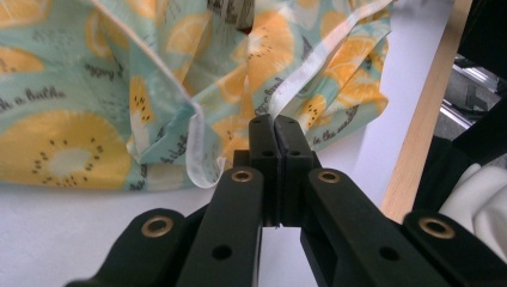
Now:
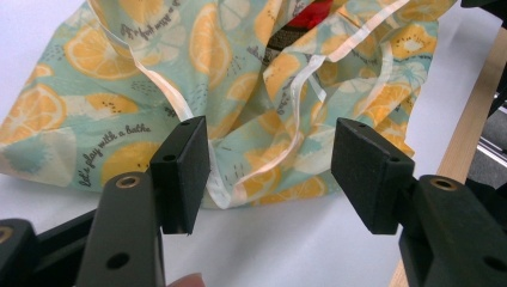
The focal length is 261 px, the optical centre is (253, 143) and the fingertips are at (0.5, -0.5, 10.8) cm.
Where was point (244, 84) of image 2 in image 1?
[188, 32]
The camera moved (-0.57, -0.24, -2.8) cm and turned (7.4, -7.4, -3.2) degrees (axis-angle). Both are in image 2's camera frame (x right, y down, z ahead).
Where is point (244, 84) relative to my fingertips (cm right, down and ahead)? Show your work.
Same point in image 1: (188, 32)
Lens distortion: small
Without the rotation = (188, 32) rotated by (-7.4, 7.4, 3.2) degrees = (230, 70)
Shift in x = 230 - 244 = -14 px
Pixels from centre = 230 - 253 = -23 px
Depth = (focal length × move right - pixels from centre × move ahead) / shift = (261 × (-0.57) - (-23) × (-2.8)) / (-14) = (-148.77 - 64.4) / (-14) = -213.17 / (-14) = 15.2 cm
Right of the camera = (x - centre x) × depth / focal length = (244 - 253) × 15.2 / 261 = -0.5 cm
Down from the camera = (y - centre y) × depth / focal length = (84 - 143) × 15.2 / 261 = -3.4 cm
Offset = (right, down, depth) - fingertips = (-0.5, -3.4, 15.2) - (0.5, -0.5, 10.8) = (-1.0, -2.9, 4.4) cm
Would closing now pinch that exact spot? no
